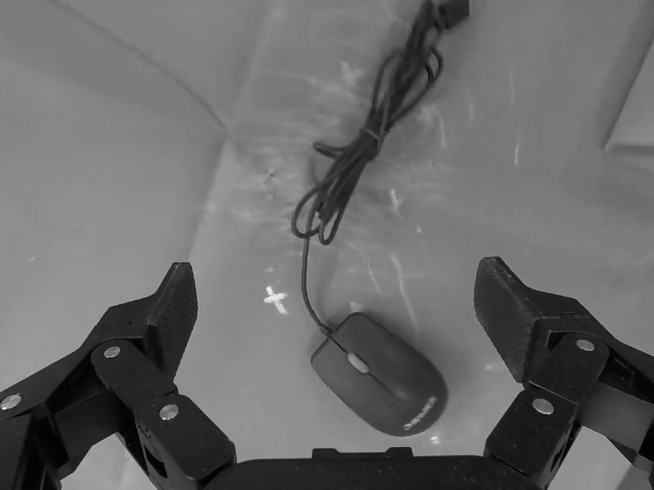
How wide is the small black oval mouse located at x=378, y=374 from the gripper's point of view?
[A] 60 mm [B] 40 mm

A

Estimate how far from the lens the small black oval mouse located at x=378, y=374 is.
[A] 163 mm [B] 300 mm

B

